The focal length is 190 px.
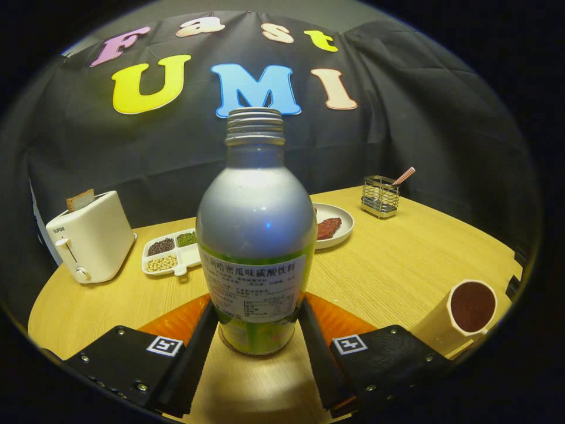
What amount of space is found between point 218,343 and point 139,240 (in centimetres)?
39.9

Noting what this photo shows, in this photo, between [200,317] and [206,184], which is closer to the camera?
[200,317]

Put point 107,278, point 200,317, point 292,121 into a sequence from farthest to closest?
point 292,121, point 107,278, point 200,317

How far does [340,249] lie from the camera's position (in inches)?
13.75

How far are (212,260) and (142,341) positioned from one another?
0.205ft

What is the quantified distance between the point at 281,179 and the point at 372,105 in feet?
3.501

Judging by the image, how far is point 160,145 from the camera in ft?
1.657

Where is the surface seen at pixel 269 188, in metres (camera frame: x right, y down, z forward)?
(-0.005, -0.012, 0.081)

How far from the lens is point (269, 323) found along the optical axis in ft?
0.325

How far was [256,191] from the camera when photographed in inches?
3.10

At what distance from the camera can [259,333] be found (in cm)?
10.2

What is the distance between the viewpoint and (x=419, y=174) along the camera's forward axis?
0.704m

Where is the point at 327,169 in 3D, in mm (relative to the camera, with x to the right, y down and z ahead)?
(199, -210, 810)

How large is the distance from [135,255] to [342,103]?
3.339ft

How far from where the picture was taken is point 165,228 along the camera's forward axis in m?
0.471

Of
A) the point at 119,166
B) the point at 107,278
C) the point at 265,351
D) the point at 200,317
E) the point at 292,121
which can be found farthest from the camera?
the point at 292,121

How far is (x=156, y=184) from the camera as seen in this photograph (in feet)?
1.752

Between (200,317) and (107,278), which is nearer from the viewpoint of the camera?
(200,317)

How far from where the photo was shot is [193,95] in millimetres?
500

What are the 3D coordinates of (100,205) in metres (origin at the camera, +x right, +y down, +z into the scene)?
(-0.349, -0.021, 0.250)

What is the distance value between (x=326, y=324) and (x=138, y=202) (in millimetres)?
676

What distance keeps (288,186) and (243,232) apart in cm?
3.1

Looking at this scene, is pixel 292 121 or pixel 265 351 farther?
pixel 292 121
